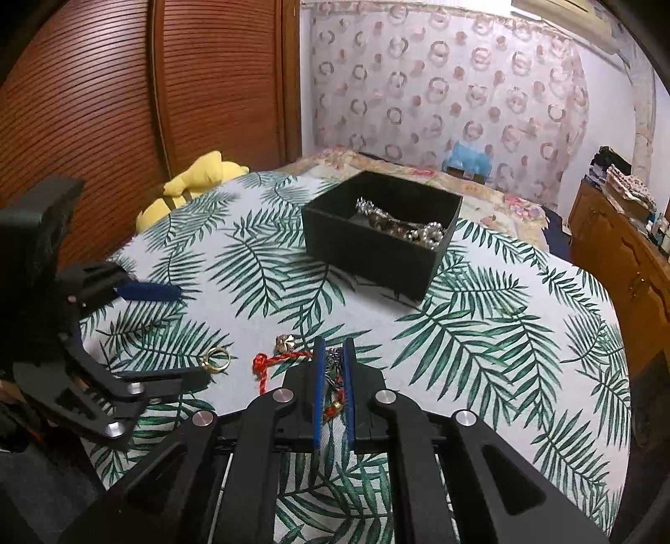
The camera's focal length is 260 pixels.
Question: Give the depth of the patterned curtain seen at (x=440, y=92) relative to the camera.
Answer: Around 143.2 centimetres.

Question: how far the patterned curtain seen at (x=440, y=92) from the surface at (x=185, y=286)
Answer: Looks like 209.9 centimetres.

Question: how far is the surface at (x=515, y=212) from the surface at (x=420, y=314) in real life
Answer: I'd say 119.9 centimetres.

Question: quick q: the surface at (x=173, y=296) under 8 centimetres from the cam?
Answer: No

